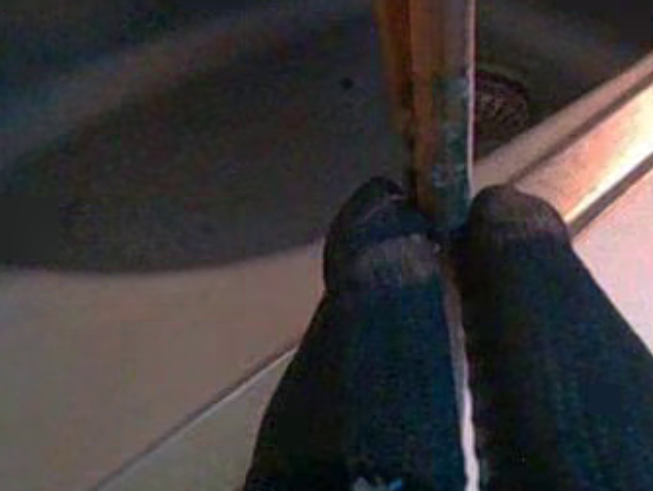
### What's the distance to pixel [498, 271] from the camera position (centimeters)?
8.0 cm

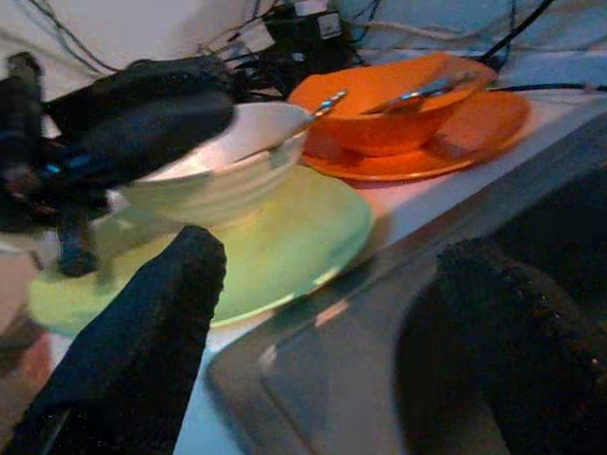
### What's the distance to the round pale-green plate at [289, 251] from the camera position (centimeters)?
24.6 cm

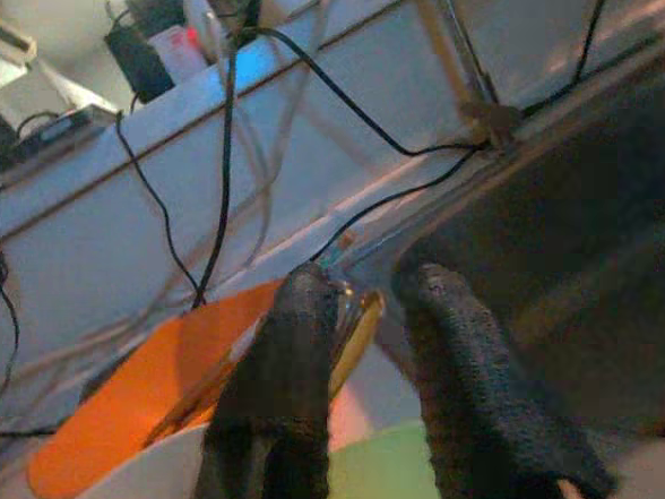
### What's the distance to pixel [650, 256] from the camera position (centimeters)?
50.1 cm

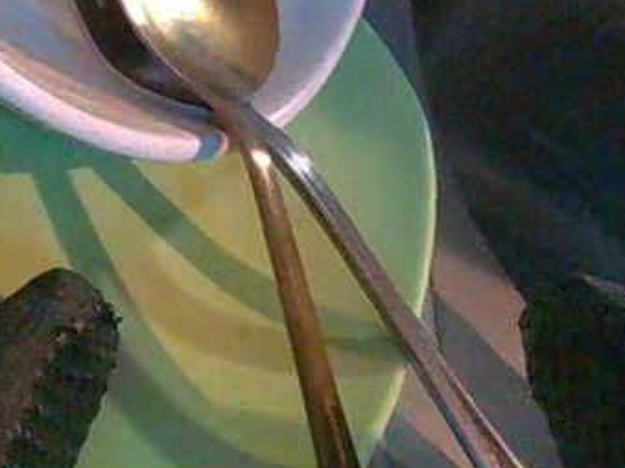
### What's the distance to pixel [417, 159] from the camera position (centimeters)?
17.2 cm

